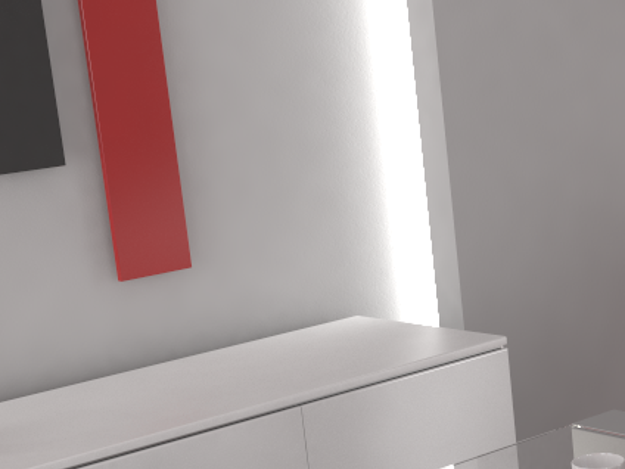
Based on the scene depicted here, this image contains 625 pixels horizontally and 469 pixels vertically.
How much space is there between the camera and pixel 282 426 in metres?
2.76

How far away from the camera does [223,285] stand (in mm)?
3460

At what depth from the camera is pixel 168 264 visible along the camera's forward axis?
3.30 meters

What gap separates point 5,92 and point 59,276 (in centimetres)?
46

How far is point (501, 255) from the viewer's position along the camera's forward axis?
12.2ft

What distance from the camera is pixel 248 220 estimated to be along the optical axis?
3.50 metres

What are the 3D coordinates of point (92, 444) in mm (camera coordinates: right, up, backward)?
(-434, -414, -2562)

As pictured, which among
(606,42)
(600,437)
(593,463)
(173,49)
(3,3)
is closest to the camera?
(593,463)

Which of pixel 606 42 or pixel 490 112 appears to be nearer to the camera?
pixel 490 112

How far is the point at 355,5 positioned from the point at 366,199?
54 centimetres

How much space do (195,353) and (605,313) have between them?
1.33 m

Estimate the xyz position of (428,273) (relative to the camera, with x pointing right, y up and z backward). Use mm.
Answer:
(342, -116, -3852)

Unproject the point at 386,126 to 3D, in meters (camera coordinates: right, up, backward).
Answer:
(0.21, 0.31, -3.75)

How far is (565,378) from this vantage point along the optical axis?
389 cm

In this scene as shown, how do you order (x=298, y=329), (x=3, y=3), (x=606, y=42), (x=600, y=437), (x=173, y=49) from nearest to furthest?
1. (x=600, y=437)
2. (x=3, y=3)
3. (x=173, y=49)
4. (x=298, y=329)
5. (x=606, y=42)

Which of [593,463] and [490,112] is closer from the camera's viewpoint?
[593,463]

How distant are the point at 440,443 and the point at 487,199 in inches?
36.2

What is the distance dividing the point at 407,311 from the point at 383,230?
25cm

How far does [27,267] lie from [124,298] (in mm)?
271

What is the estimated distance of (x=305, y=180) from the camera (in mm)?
3597

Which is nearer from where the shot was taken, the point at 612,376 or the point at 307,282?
the point at 307,282

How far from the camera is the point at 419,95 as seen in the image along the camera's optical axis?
3.66 meters

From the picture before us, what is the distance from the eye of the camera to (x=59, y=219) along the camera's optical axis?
10.5ft
